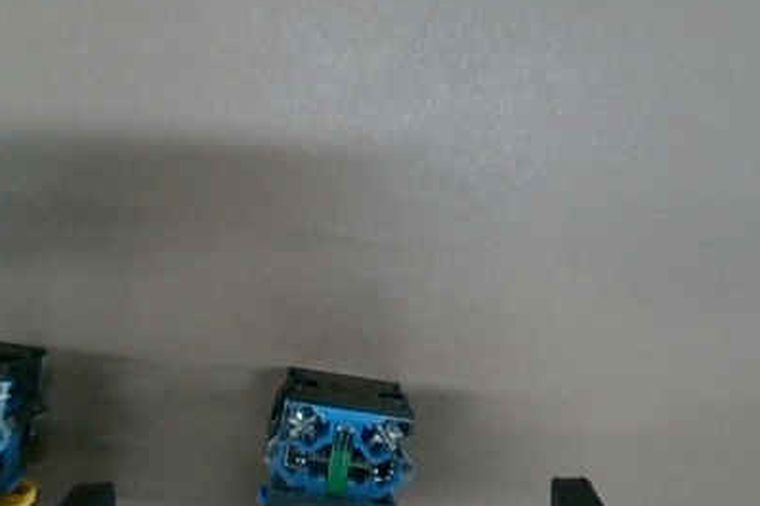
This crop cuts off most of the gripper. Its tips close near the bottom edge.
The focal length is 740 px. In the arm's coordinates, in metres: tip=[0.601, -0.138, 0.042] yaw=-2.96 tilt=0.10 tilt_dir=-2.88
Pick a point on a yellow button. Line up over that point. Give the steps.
Yellow button: pixel (331, 499)
Where the gripper would land: (330, 456)
Gap right in the image ≈ 0.000 m
Gap up in the image ≈ -0.010 m
Image right, in the arm's axes = (cos(yaw), sin(yaw)) = (cos(-2.96), sin(-2.96)) = (-0.984, -0.181)
Image up, in the arm's axes = (-sin(yaw), cos(yaw)) = (0.181, -0.984)
Move = gap right × image right + gap up × image up = 0.000 × (-0.984, -0.181) + (-0.010) × (0.181, -0.984) = (-0.002, 0.010) m
New position = tip + move = (0.601, -0.138) + (-0.002, 0.010) = (0.599, -0.128) m
Distance to move = √((-0.002)² + 0.010²) = 0.010 m
Lined up already (within 0.02 m)? 0.010 < 0.02, so yes
